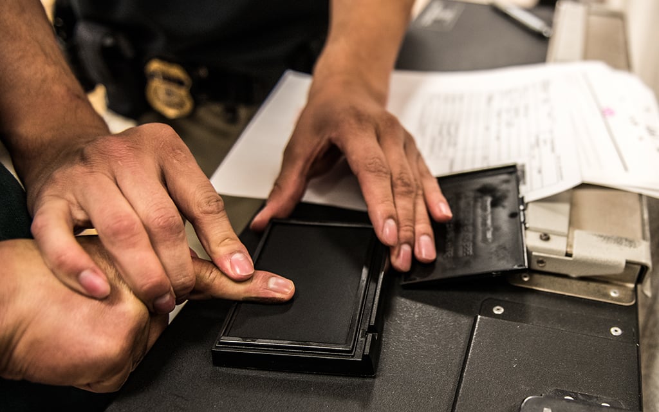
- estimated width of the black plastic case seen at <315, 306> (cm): 9.7
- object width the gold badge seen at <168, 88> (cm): 4.9
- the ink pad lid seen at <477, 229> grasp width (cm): 8.0
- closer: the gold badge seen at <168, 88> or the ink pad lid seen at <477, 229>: ink pad lid
